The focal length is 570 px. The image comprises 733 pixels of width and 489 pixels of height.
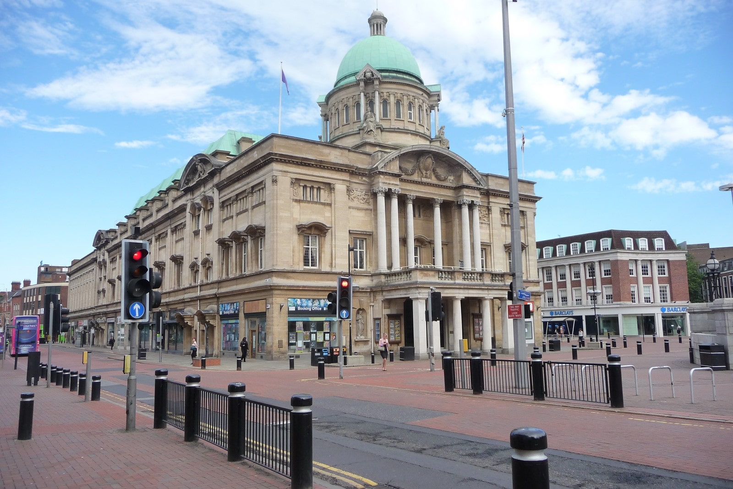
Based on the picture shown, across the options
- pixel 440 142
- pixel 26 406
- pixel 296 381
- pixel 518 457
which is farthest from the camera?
pixel 440 142

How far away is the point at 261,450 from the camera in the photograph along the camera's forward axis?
28.0ft

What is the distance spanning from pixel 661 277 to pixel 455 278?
5111cm

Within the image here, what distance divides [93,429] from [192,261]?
42.0 m

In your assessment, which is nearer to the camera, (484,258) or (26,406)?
(26,406)

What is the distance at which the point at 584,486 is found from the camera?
23.9ft

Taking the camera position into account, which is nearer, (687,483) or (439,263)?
(687,483)

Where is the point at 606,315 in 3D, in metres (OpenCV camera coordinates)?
(32.94, 9.80, 78.75)

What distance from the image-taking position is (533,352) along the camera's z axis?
1537 cm

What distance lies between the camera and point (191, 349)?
148ft

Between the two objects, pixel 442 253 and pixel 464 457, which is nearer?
pixel 464 457

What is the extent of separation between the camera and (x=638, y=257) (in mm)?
78438

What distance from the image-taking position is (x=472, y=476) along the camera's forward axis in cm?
789

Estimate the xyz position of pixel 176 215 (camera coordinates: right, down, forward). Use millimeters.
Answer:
(-19433, -2954, 58781)

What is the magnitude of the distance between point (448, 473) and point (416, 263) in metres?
41.2

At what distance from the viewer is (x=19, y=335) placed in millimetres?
39594

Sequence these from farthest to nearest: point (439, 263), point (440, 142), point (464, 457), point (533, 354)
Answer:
point (440, 142), point (439, 263), point (533, 354), point (464, 457)

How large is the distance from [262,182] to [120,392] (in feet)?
77.2

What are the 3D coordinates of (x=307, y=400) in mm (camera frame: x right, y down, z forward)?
(-721, 1913, 7035)

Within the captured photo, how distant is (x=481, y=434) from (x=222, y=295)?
37.8 meters

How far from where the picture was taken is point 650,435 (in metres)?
10.3

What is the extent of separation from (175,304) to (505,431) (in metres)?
50.4

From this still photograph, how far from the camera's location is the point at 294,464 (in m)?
7.07
